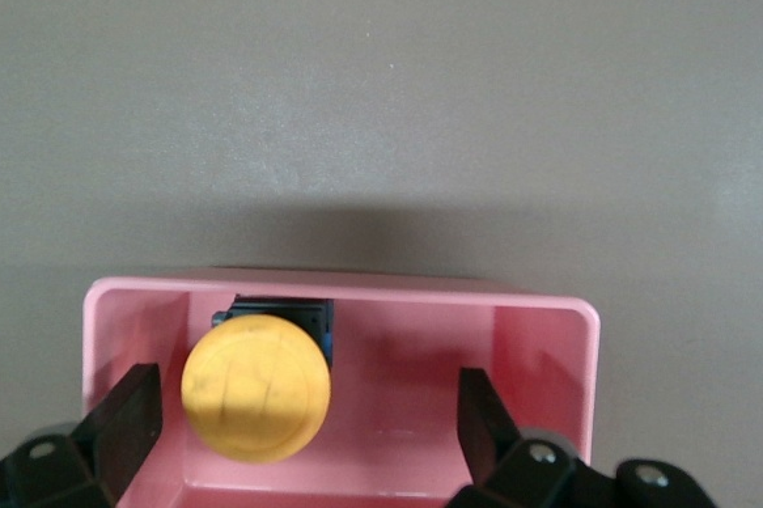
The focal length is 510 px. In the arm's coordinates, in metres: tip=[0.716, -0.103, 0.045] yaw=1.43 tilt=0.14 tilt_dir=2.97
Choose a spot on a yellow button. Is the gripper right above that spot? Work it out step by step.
Yellow button: at (255, 380)
Where the gripper would land: (314, 380)
Offset right in the image ≈ -0.012 m
Offset up in the image ≈ 0.012 m
Image right, in the arm's axes = (cos(yaw), sin(yaw)) = (cos(1.43), sin(1.43)) = (0.140, 0.990)
Image up, in the arm's axes = (-sin(yaw), cos(yaw)) = (-0.990, 0.140)
Move = offset right × image right + offset up × image up = -0.012 × (0.140, 0.990) + 0.012 × (-0.990, 0.140) = (-0.014, -0.010) m
Target = tip + move = (0.716, -0.103) + (-0.014, -0.010) = (0.702, -0.113) m
Length of the move = √((-0.014)² + (-0.010)²) = 0.017 m
Lined up (within 0.02 m)? 0.017 < 0.02, so yes
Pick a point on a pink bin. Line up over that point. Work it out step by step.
Pink bin: at (386, 449)
Where the gripper would land: (314, 380)
Offset right in the image ≈ 0.028 m
Offset up in the image ≈ -0.045 m
Image right, in the arm's axes = (cos(yaw), sin(yaw)) = (cos(1.43), sin(1.43)) = (0.140, 0.990)
Image up, in the arm's axes = (-sin(yaw), cos(yaw)) = (-0.990, 0.140)
Move = offset right × image right + offset up × image up = 0.028 × (0.140, 0.990) + (-0.045) × (-0.990, 0.140) = (0.048, 0.021) m
Target = tip + move = (0.716, -0.103) + (0.048, 0.021) = (0.764, -0.082) m
Length of the move = √(0.048² + 0.021²) = 0.052 m
Already lined up (within 0.02 m)? 0.052 ≥ 0.02, so no
